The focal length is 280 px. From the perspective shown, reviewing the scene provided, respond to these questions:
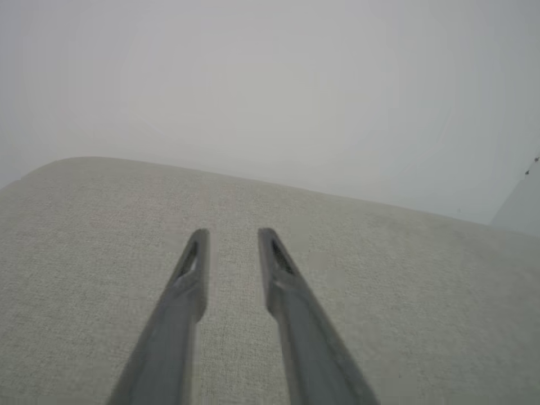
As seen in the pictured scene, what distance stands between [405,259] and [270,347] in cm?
22.0

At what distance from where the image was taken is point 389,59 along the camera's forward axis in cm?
56.1

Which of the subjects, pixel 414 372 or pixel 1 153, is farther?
pixel 1 153

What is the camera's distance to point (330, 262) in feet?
1.062

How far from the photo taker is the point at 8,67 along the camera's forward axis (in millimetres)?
486

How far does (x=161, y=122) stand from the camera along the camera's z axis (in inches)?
22.80

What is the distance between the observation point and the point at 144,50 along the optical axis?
50.5 centimetres

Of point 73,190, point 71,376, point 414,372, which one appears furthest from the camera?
point 73,190

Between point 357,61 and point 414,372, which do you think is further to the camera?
point 357,61

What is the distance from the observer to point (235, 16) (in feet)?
1.601

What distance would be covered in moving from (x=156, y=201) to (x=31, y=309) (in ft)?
0.624

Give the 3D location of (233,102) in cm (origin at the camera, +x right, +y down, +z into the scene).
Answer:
(-7.7, -21.3, 57.3)

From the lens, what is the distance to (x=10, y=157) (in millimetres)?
584

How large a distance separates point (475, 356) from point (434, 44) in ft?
1.795

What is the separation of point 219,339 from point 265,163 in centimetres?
47.8

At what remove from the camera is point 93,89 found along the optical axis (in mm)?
531

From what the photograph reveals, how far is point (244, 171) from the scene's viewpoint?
0.654m

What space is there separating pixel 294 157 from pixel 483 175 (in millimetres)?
472

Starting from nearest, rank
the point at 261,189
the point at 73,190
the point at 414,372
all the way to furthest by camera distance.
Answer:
the point at 414,372, the point at 73,190, the point at 261,189

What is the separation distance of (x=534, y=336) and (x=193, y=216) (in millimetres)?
383

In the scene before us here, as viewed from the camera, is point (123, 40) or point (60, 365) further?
point (123, 40)

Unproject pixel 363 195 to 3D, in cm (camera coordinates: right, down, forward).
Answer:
(22.9, -1.9, 71.9)

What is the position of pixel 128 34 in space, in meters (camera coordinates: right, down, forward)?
(-0.269, -0.322, 0.487)
